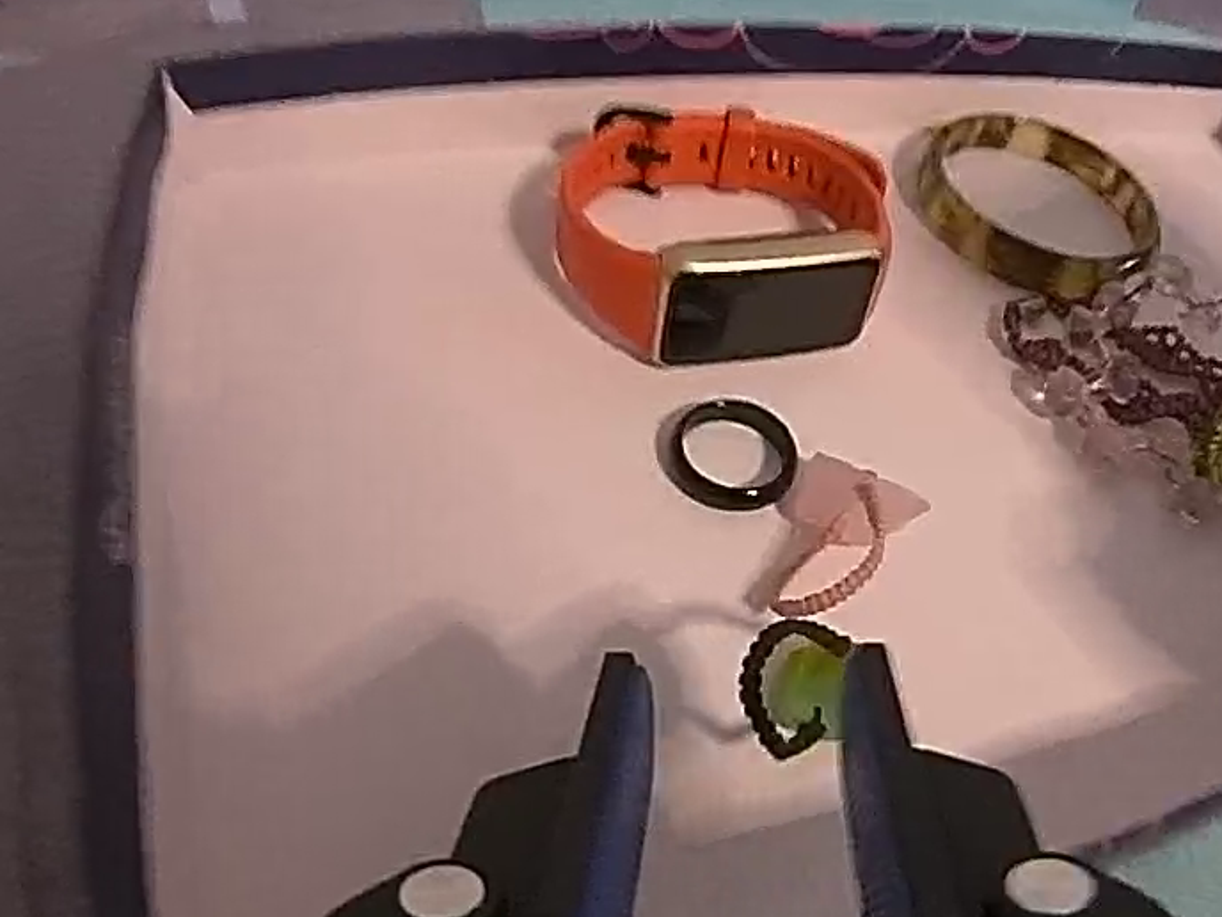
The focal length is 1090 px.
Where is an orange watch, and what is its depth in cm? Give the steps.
Location: (716, 297)
Opposite edges: (555, 234), (888, 240)
Span in the image = sqrt((888 - 555)^2 + (240 - 234)^2) = 333 px
True span: about 6.2 cm
Depth = focal length * true span / span in the image = 1090 * 6.2 / 333 = 20.3 cm
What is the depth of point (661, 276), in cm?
18.7
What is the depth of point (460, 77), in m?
0.22
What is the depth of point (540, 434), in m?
0.19
